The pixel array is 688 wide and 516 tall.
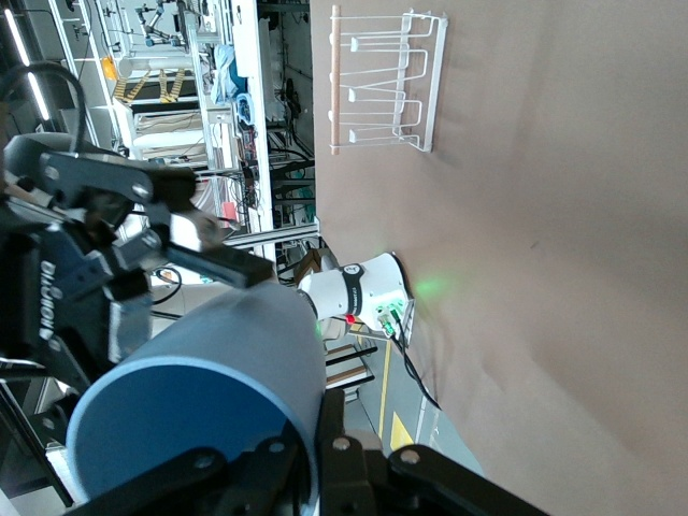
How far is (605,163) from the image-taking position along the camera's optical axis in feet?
1.578

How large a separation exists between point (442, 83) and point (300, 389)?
73.8cm

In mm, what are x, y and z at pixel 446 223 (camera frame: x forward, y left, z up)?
(822, -197, 72)

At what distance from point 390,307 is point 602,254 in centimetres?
56.9

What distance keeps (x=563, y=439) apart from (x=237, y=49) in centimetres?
265.6

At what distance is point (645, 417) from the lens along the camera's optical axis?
49.3 centimetres

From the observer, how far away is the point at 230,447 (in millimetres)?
175

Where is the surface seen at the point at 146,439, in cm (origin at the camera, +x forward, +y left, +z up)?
(15.4, 7.5, -6.7)

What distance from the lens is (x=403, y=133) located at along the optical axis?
2.906ft

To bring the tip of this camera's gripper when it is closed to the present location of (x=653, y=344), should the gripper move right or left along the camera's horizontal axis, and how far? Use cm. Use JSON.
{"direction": "right", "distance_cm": 35.9}

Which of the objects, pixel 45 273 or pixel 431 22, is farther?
pixel 431 22

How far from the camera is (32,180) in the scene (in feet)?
0.750

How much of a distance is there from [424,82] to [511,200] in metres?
0.305

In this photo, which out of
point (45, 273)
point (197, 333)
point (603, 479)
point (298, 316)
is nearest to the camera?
point (197, 333)

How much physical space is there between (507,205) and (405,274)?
417 mm

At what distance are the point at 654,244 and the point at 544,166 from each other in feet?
0.574

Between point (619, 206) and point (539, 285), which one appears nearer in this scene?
point (619, 206)

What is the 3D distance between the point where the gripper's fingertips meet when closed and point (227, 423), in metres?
0.045

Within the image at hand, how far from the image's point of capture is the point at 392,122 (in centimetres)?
90.4

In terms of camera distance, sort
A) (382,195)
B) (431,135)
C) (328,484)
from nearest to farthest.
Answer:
(328,484)
(431,135)
(382,195)

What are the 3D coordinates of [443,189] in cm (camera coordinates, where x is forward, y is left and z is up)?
(80.8, -18.8, 13.6)

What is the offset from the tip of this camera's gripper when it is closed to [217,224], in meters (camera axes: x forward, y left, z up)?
(0.050, 0.056, 0.078)

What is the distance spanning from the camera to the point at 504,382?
73.6 cm

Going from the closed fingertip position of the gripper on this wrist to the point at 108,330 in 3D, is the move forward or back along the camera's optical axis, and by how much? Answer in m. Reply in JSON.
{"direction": "forward", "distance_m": 0.067}

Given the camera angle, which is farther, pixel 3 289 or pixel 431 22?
pixel 431 22

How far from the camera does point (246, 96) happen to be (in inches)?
103.66

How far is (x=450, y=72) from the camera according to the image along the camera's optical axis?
0.720 m
